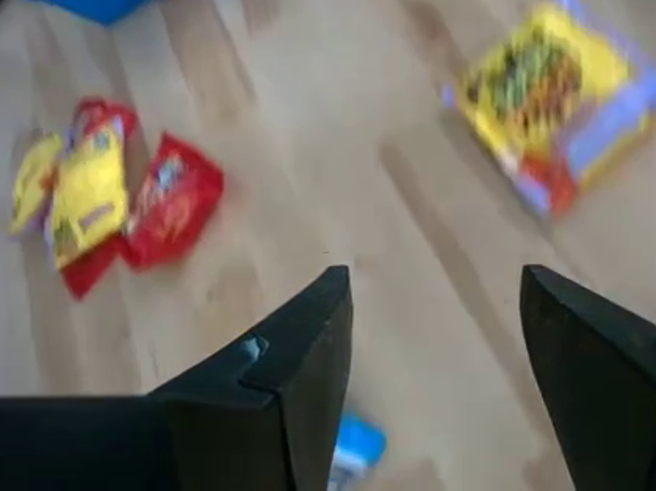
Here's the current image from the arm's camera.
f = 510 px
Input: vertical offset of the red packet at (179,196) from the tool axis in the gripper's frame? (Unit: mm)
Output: down: 40 millimetres
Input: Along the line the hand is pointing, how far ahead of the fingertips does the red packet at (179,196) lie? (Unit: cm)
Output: 17.6 centimetres
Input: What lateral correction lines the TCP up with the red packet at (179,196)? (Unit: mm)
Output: left: 137 millimetres
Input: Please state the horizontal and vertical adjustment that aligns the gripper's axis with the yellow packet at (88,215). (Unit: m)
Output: left: 0.195 metres, down: 0.053 metres
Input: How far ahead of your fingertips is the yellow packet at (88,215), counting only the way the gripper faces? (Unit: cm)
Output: 18.0 centimetres
